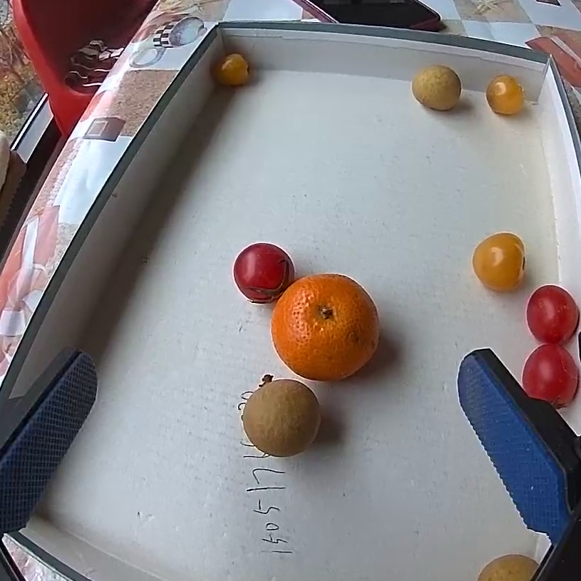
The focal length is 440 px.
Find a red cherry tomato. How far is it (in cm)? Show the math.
Location: (262, 273)
Edge pixels: (242, 294), (282, 249)
Apparent size = sqrt((282 - 242)**2 + (294 - 249)**2) = 60 px
Real size ~ 2.3 cm
Depth = focal length * real size / apparent size = 440 * 2.3 / 60 = 16.9 cm
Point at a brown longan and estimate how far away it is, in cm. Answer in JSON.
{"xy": [279, 415], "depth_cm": 12.6}
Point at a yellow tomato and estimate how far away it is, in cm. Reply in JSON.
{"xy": [500, 261], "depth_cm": 15.3}
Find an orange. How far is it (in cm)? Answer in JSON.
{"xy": [324, 327], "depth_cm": 13.6}
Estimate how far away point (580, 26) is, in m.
0.274
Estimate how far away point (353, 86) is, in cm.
25.1
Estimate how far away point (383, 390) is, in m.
0.150
